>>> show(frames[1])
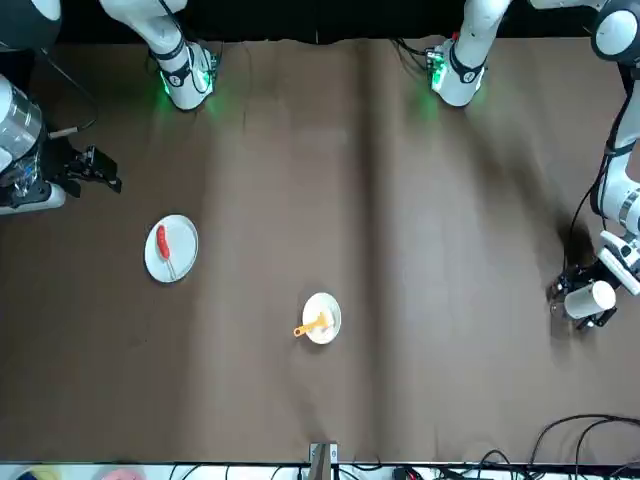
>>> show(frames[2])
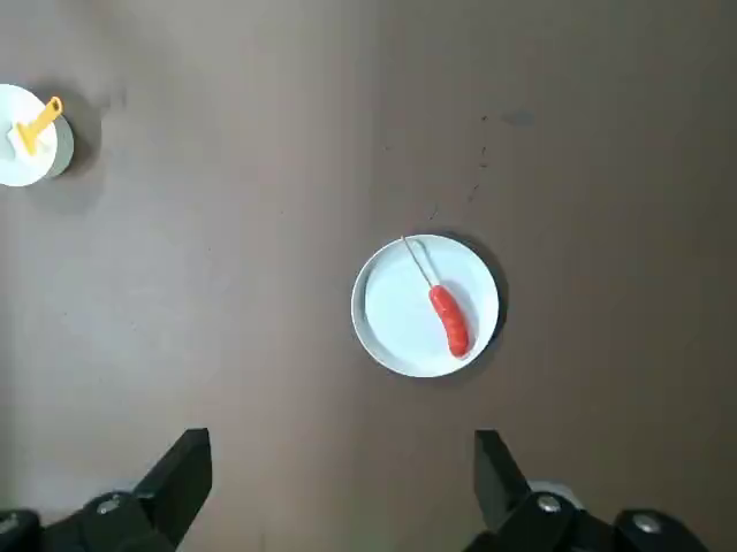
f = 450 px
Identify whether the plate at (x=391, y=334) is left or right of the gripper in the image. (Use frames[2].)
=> Hmm, right.
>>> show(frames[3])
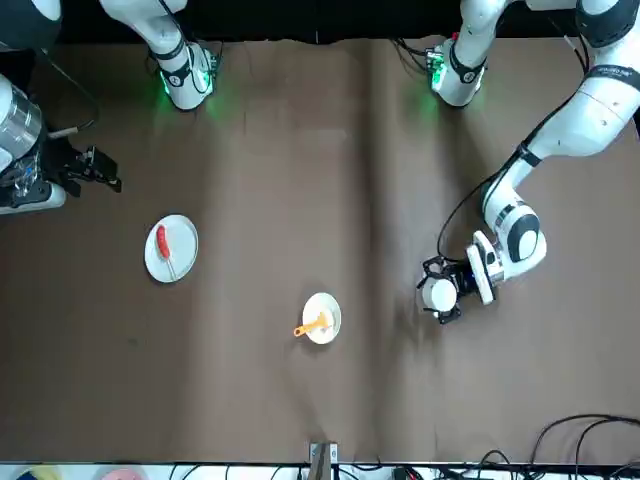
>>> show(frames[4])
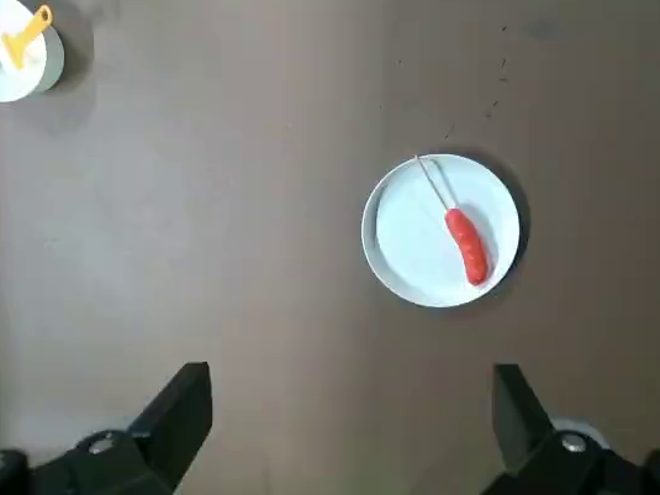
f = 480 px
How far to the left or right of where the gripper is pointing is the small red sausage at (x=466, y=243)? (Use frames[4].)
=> 4.1 inches to the right to line up with the small red sausage at (x=466, y=243).
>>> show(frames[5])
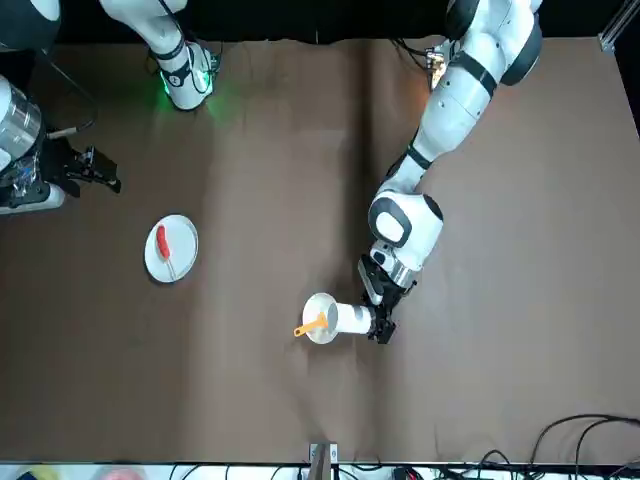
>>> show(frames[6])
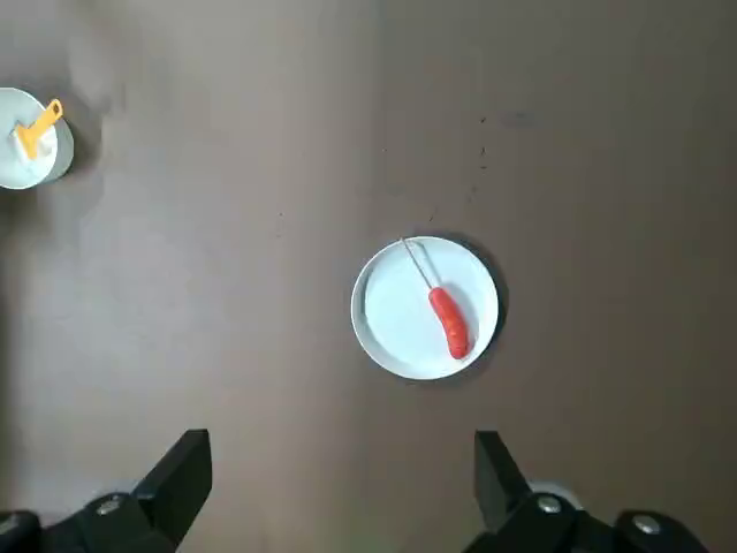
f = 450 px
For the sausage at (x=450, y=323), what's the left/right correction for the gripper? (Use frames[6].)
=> Just about 4.1 inches to the right.
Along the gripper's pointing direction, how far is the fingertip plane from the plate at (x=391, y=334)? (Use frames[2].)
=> I'd say 16.6 inches.
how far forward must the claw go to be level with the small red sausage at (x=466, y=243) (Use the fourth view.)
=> Something like 15.3 inches.
